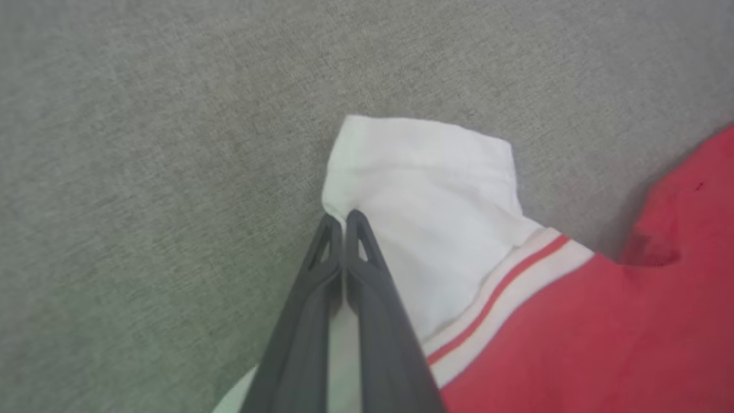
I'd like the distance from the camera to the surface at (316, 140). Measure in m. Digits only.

0.129

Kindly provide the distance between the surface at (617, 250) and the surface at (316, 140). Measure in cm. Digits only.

15.9

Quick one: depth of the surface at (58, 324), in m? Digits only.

0.102

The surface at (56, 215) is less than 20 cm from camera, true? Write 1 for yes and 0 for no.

1

